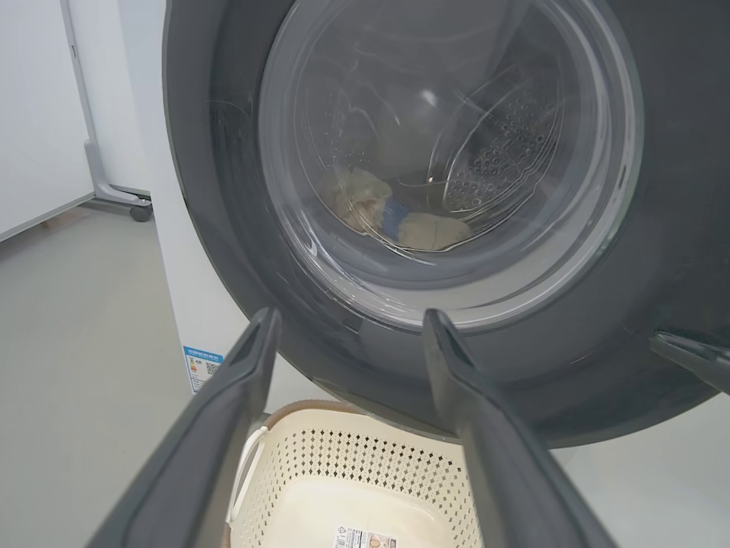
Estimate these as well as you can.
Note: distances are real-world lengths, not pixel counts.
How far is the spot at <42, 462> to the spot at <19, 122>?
approximately 90 cm

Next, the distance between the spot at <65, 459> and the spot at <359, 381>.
approximately 50 cm

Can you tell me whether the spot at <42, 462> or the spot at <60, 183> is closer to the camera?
the spot at <42, 462>

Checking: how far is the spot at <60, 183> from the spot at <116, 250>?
approximately 30 cm

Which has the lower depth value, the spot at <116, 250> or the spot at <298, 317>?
the spot at <298, 317>

